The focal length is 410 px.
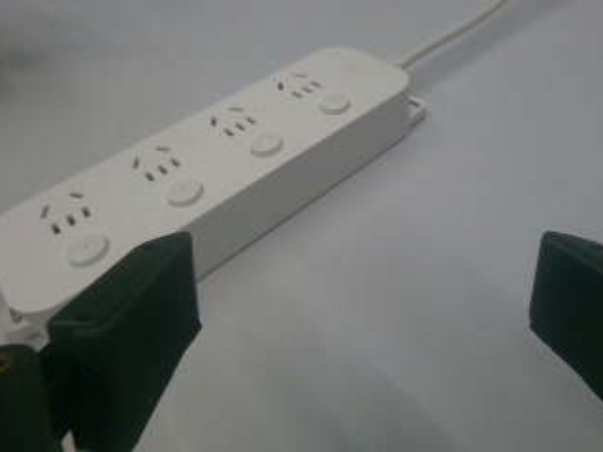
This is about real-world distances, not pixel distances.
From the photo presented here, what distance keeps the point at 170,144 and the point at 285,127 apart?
5.5 cm

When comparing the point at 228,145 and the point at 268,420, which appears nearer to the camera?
the point at 268,420

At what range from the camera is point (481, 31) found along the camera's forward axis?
293 millimetres

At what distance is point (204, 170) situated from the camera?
0.593 ft

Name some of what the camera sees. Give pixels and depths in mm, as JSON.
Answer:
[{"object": "strip", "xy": [202, 174], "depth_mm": 179}]

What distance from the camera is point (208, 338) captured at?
16.2 cm

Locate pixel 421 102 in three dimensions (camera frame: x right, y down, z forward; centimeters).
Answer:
(6.9, -7.1, 23.4)

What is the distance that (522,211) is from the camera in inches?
7.18

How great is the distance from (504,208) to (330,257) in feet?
0.275

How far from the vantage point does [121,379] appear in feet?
0.218

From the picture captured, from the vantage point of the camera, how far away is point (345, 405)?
13.8 centimetres

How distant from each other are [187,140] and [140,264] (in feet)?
0.422

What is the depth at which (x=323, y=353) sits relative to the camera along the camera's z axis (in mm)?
152

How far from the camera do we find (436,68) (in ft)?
0.883

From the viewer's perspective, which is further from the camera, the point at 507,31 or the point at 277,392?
the point at 507,31

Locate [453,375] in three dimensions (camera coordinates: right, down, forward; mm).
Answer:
(53, 52, 140)

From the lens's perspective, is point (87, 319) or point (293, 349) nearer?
point (87, 319)

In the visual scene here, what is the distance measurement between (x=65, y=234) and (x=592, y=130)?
25.9 centimetres
